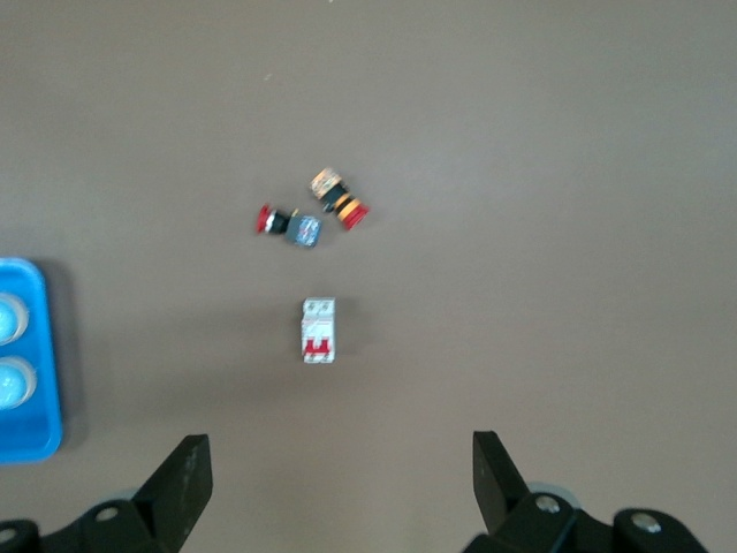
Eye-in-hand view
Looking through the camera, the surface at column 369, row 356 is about 60.7cm away.
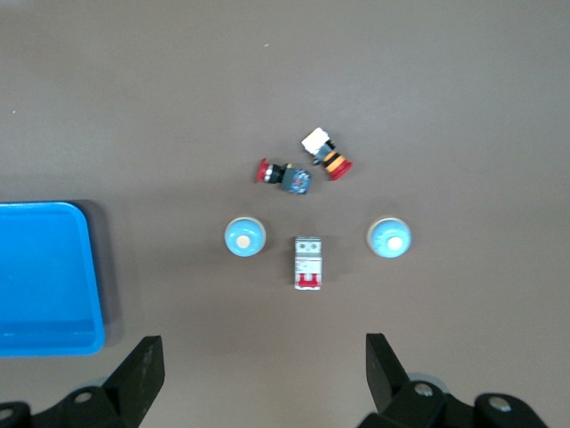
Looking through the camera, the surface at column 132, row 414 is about 12.0cm away.
